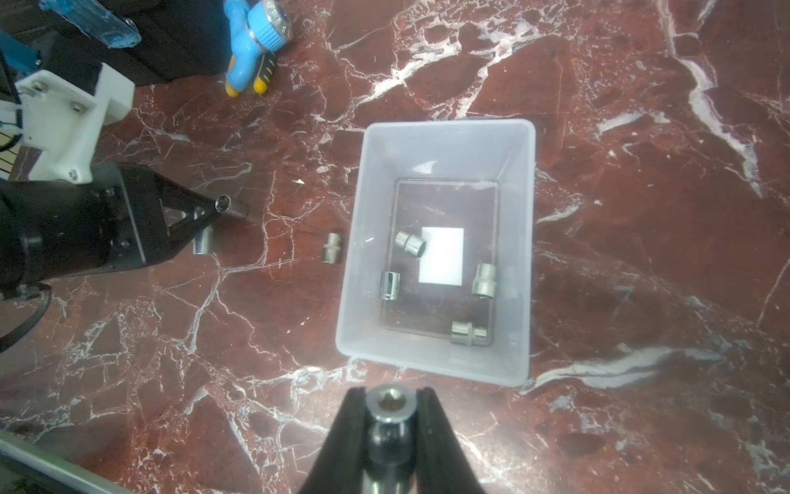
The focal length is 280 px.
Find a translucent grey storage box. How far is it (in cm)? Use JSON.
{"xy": [484, 151], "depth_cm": 20.3}
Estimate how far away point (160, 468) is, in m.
0.260
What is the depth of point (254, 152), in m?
0.305
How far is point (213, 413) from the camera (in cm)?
25.8
